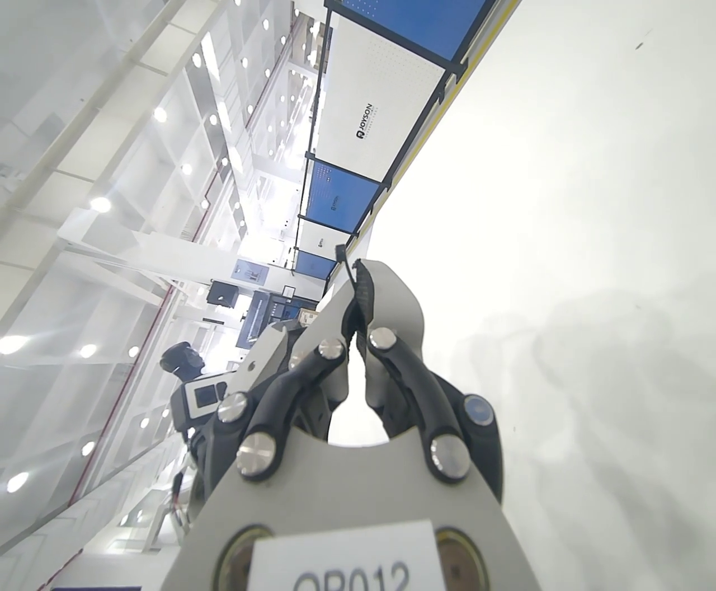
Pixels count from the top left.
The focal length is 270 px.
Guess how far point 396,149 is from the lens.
8.2 feet.
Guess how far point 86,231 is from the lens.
11.9 feet.
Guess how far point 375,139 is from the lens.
8.0 feet.
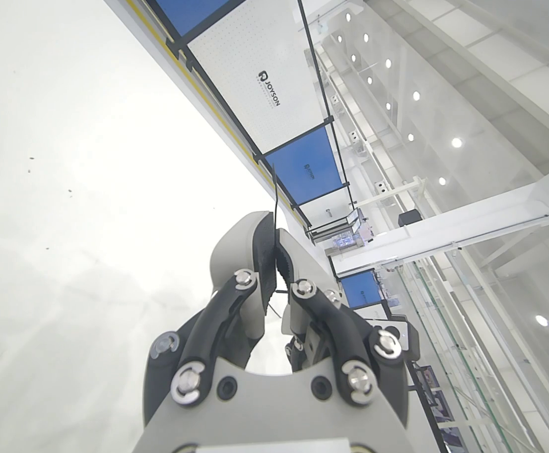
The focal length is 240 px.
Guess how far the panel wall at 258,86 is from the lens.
6.9 feet.
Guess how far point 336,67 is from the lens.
21.9 feet.
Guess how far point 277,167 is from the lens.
9.7 feet.
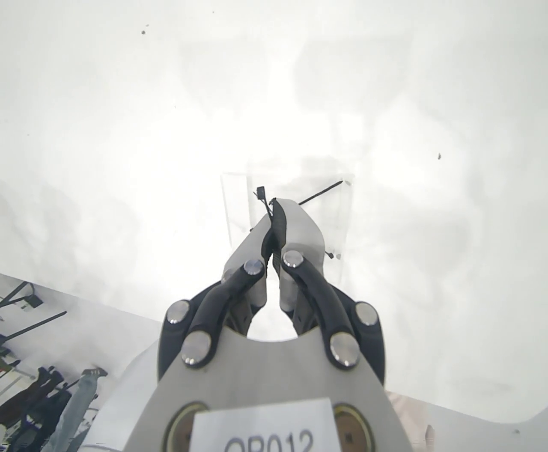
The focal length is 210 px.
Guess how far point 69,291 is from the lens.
1.1 feet.
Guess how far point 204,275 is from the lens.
0.8 feet.
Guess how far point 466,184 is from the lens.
0.5 feet.
